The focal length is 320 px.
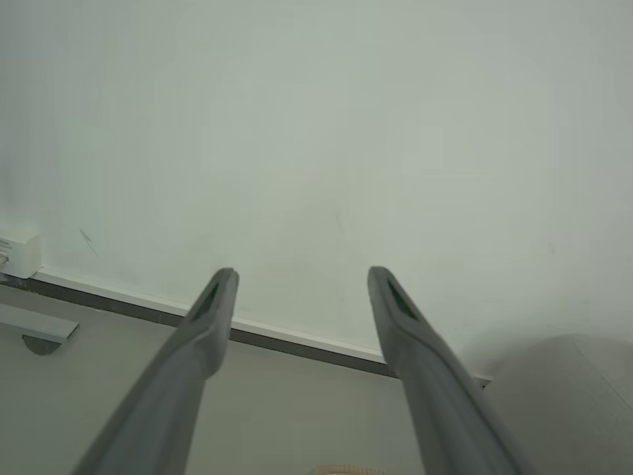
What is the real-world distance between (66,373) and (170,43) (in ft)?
1.976

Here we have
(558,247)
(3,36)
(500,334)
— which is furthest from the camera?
(500,334)

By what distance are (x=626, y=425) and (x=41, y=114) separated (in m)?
1.029

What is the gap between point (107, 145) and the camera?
537 millimetres

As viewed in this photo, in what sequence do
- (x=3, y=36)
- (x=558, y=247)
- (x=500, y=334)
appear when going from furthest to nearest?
(x=500, y=334) → (x=558, y=247) → (x=3, y=36)

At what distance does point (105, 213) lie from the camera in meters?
0.591

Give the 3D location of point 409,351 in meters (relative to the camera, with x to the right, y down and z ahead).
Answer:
(0.022, 0.027, 0.075)

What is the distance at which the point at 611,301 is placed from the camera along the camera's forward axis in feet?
2.374

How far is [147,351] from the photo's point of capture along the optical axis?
642 mm

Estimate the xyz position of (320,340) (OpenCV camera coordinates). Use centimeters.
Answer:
(1.0, 24.4, 74.9)

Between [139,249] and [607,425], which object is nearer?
[607,425]

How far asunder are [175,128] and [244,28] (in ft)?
0.624

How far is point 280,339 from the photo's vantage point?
0.741 m

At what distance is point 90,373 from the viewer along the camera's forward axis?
557 millimetres

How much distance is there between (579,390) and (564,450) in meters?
0.096

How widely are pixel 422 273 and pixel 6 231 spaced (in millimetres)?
837

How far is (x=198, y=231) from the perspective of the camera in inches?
24.30

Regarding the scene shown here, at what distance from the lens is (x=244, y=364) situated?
70.0 centimetres

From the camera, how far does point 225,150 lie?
55.0 cm

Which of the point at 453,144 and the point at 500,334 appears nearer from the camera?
the point at 453,144

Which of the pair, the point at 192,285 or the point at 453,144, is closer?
the point at 453,144

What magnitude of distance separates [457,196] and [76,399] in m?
0.772

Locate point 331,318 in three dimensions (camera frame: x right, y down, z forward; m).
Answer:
(0.033, 0.186, 0.730)
